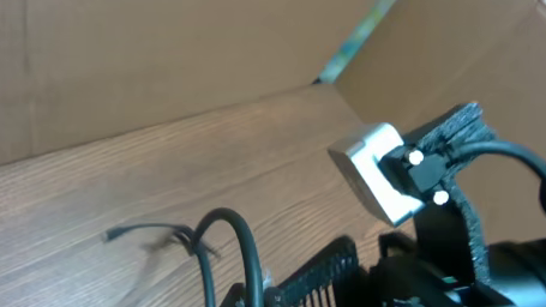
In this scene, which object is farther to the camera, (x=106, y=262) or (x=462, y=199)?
(x=106, y=262)

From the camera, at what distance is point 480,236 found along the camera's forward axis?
0.541ft

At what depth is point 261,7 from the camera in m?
0.645

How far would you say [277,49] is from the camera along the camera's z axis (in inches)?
31.00

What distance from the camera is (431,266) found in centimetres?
18.6

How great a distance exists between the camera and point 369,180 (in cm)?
17.0

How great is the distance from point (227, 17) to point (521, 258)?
0.538 metres

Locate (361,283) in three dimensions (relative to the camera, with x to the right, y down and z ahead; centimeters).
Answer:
(5.1, 7.5, 22.2)

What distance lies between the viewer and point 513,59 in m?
0.762

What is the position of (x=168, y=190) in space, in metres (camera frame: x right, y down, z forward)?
(-0.179, 0.063, 0.660)

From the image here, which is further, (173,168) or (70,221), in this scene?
(173,168)

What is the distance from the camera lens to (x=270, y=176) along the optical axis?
78.0 cm

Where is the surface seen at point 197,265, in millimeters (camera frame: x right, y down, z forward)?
(-119, 176, 603)

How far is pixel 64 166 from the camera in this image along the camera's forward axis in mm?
604

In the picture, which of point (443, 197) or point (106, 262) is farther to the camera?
point (106, 262)

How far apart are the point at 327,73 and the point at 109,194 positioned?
651mm

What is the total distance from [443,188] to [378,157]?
0.096ft

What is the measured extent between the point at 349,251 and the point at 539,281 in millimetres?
90

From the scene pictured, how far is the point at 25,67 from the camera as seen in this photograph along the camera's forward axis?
461 mm

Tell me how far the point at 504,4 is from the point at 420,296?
30.65 inches

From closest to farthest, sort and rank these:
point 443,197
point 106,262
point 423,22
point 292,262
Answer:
point 443,197 < point 106,262 < point 292,262 < point 423,22

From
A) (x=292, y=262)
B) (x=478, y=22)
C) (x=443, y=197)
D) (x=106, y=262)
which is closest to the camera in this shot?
(x=443, y=197)

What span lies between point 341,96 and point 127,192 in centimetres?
64.0
